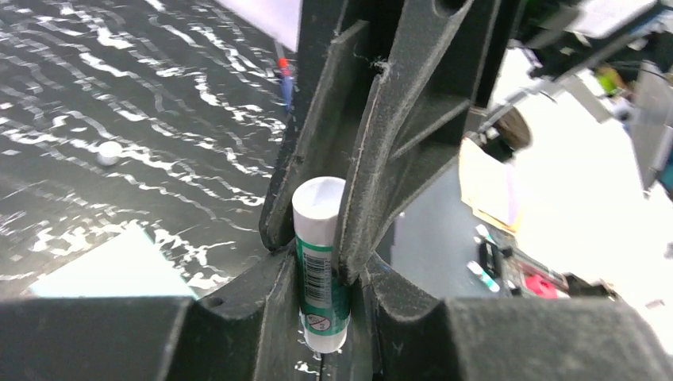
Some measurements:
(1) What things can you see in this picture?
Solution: A green and white tube held in black gripper fingers, a dark marbled surface, a pale sheet, a small white round object, and some blurry clutter on the right.
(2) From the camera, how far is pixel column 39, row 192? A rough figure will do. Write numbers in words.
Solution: three hundred fifty-four millimetres
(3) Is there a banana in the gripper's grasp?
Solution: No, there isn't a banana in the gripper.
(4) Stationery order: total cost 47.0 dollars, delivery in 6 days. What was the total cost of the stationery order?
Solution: 47.0 dollars
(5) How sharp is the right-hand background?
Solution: Quite blurry
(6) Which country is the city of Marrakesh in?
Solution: Marrakesh is in Morocco.
